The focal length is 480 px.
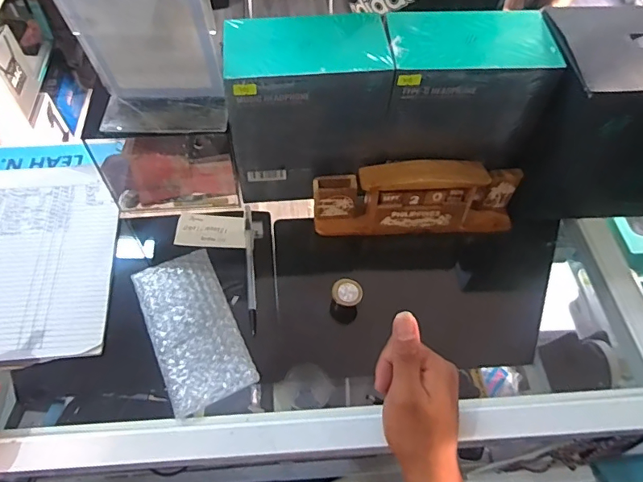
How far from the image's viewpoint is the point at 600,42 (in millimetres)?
466

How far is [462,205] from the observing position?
1.835ft

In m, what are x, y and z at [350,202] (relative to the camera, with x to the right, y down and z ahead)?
(0.032, -0.045, 0.552)

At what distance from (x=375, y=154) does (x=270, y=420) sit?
1.004 ft

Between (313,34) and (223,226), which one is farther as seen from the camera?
(223,226)

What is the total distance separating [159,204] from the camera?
57.0 cm

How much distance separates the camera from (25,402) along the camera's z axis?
2.224ft

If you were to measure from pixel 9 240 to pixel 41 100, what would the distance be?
3.550 ft

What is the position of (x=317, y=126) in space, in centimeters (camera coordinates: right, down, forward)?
(-0.5, -12.3, 50.3)

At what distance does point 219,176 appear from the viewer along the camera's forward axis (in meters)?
0.547

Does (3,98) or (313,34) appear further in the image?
(3,98)

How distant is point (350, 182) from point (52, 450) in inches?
15.74

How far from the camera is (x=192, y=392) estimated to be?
46.6 cm

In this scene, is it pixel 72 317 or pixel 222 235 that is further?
pixel 222 235

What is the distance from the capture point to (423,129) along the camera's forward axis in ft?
1.688

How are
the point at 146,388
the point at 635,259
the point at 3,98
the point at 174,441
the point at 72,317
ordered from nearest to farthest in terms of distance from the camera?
the point at 174,441
the point at 72,317
the point at 146,388
the point at 635,259
the point at 3,98

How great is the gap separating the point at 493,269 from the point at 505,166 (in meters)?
0.218

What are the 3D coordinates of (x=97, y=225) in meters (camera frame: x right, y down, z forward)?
(-0.269, -0.019, 0.557)

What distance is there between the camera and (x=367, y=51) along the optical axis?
45.4 centimetres

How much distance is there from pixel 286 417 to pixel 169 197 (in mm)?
286

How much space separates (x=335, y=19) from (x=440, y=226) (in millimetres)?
263

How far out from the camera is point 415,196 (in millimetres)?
546

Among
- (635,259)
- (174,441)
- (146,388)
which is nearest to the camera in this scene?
(174,441)
